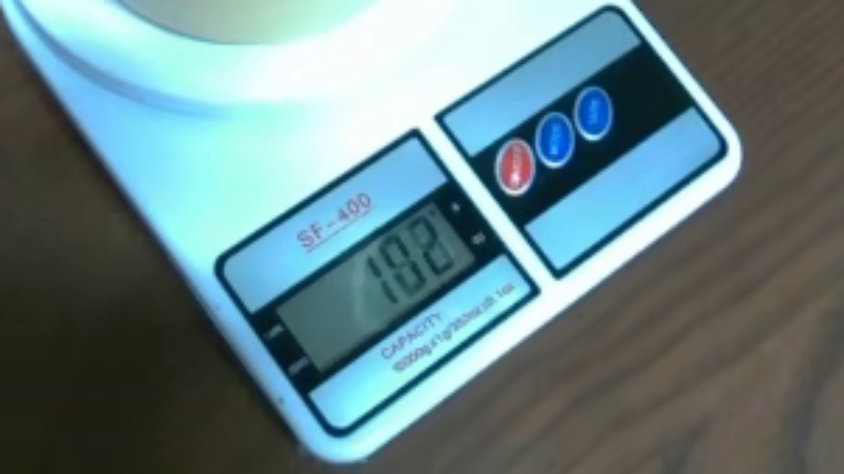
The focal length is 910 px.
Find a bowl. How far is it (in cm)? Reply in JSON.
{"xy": [250, 7], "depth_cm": 21.5}
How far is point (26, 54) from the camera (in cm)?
27.5
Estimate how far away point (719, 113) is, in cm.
26.0
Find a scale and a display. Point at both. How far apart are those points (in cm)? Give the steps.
Scale: pixel (399, 175), depth ≈ 24.5 cm
Display: pixel (413, 259), depth ≈ 23.9 cm
Offset across the image ≈ 2.3 cm
Depth offset = 24.5 - 23.9 = 0.6 cm
Total distance = sqrt(offset across the image^2 + depth offset^2) = sqrt(2.3^2 + 0.6^2) = 2.4 cm
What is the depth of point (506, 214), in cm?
24.5
